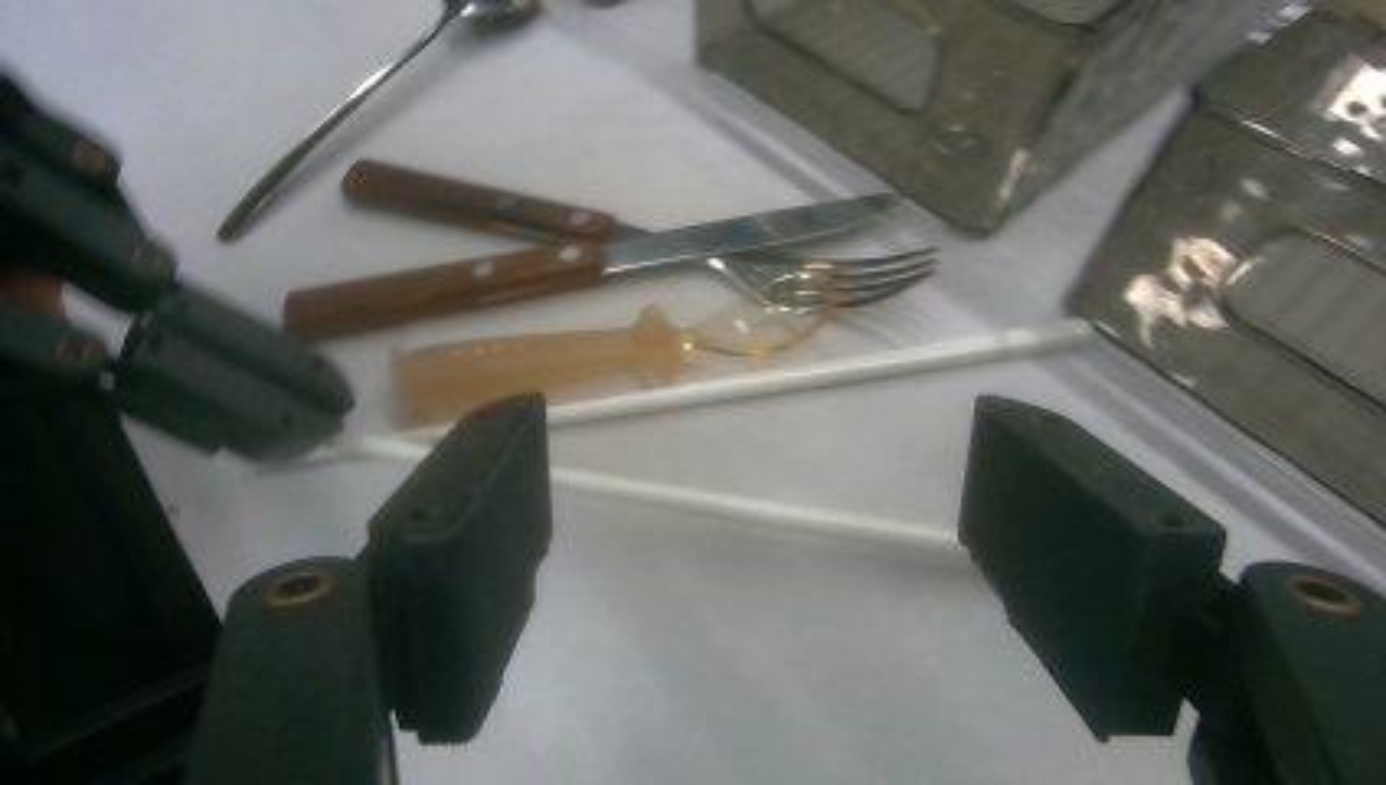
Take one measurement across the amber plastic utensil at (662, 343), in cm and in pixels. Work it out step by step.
Actual span ≈ 13.0 cm
Opposite edges: (397, 388), (833, 315)
Span in the image = √((833 - 397)² + (388 - 315)²) = 442 px
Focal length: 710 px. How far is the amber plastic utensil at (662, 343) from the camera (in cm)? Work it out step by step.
Distance = focal length · actual span / span in the image = 710 · 13.0 / 442 = 20.9 cm
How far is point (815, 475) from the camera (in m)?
0.20
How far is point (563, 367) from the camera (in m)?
0.20
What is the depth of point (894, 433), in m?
0.20
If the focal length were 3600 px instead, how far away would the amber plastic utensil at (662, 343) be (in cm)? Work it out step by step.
Distance = focal length · actual span / span in the image = 3600 · 13.0 / 442 = 105.9 cm
